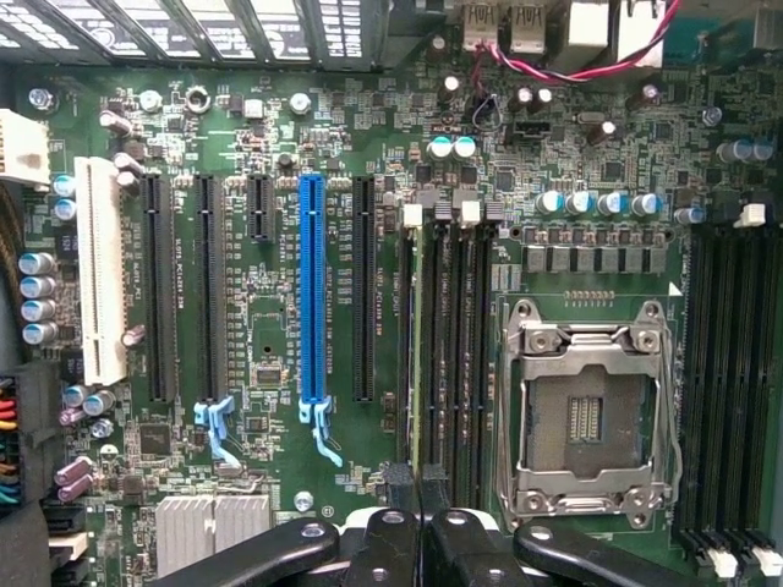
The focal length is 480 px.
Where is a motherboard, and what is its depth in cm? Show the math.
Pixel: (306, 281)
Edge pixels: (31, 314), (775, 296)
Size in the image = √((775 - 31)² + (314 - 296)²) = 744 px
True size ≈ 30.9 cm
Depth = focal length × true size / size in the image = 480 × 30.9 / 744 = 19.9 cm
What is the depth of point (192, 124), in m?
0.191
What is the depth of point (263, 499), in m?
0.202
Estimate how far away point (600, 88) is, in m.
0.197
